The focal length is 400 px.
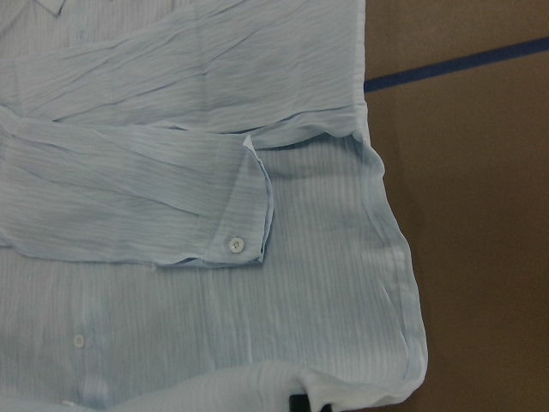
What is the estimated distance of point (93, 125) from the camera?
1.250 ft

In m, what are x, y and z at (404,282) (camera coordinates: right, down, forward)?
(0.094, 0.057, 0.289)

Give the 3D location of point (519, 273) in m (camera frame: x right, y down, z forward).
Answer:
(0.167, 0.047, 0.270)

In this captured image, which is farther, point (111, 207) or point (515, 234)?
point (111, 207)

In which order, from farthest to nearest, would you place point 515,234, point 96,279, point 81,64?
point 81,64 > point 96,279 > point 515,234

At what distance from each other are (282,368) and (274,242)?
0.459 ft

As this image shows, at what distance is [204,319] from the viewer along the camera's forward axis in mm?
328

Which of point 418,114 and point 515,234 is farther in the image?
point 418,114

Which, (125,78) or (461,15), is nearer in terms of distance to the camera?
(461,15)

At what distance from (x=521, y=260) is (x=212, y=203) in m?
0.23

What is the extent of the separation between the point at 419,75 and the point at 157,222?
249 mm

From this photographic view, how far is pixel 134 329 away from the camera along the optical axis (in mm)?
346

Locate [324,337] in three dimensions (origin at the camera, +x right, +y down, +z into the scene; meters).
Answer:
(0.037, 0.101, 0.301)

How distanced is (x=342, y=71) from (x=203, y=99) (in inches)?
4.87

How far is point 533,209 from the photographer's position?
0.27 metres

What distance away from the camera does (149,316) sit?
0.34 metres

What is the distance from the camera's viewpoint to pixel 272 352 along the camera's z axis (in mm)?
310

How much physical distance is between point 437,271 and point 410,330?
4.6 centimetres

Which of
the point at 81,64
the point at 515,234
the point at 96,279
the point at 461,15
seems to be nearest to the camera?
the point at 515,234

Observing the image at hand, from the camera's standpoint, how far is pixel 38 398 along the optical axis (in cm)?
36.6

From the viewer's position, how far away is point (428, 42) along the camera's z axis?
304 mm

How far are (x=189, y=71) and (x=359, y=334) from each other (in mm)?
266

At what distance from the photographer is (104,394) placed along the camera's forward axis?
34.8 centimetres
